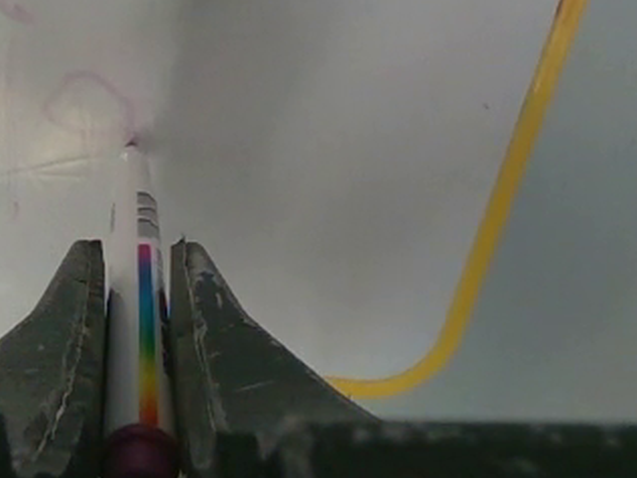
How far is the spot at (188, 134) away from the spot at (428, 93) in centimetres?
6.4
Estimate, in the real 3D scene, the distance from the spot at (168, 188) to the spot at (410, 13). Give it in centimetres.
7.8
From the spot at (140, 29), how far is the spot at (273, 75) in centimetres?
3.7
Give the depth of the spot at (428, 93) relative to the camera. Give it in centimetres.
23.6
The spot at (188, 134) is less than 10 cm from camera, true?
Nope.
